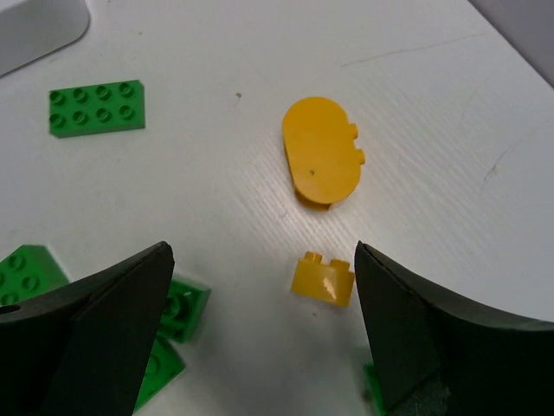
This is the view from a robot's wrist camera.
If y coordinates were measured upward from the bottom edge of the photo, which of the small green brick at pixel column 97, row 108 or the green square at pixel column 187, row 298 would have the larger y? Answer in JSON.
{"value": "the small green brick"}
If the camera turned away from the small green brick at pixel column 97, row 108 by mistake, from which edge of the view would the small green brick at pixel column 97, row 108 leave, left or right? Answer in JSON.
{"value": "left"}
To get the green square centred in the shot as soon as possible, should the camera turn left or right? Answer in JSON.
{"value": "left"}
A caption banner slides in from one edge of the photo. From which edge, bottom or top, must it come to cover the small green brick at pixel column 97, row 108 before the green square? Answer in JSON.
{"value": "top"}
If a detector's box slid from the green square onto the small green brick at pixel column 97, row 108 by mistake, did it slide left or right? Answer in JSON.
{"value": "left"}
